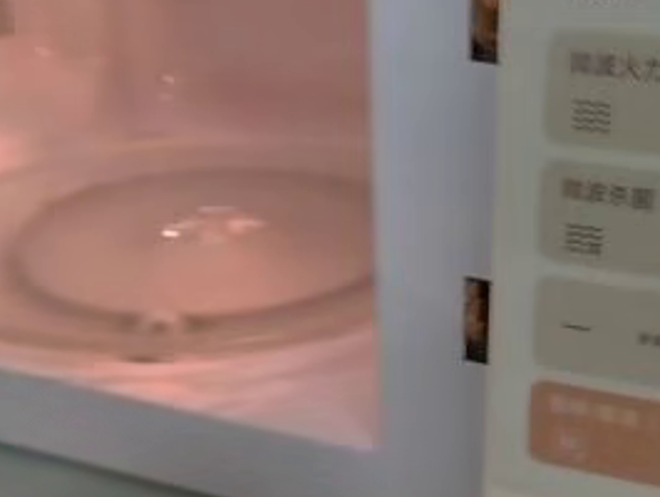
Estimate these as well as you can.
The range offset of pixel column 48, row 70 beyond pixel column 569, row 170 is 37.9 cm.
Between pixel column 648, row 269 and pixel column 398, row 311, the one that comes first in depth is pixel column 648, row 269.
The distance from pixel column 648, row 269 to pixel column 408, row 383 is 7.6 cm.
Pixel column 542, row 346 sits 21.8 cm from the camera.
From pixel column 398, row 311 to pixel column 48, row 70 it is 39.6 cm.
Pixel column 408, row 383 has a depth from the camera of 25.1 cm.
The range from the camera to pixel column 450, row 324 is 23.4 cm.
